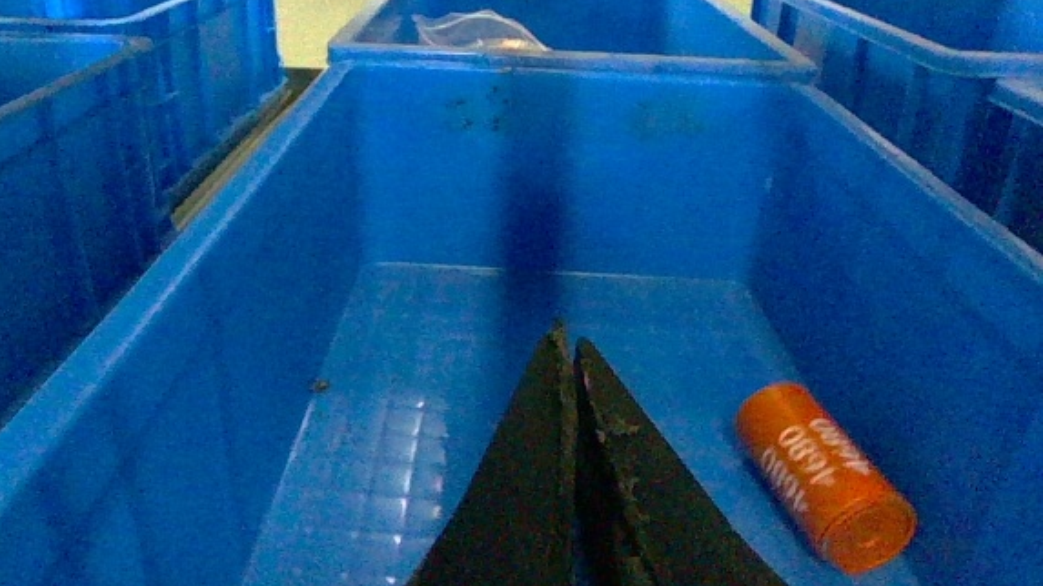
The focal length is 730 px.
the orange cap at pixel (x=850, y=512) width (real) = 4.0 cm
larger camera distance the blue container at pixel (x=17, y=219) or the orange cap at pixel (x=850, y=512) = The blue container
direct distance the blue container at pixel (x=17, y=219)–the orange cap at pixel (x=850, y=512) = 43.0 cm
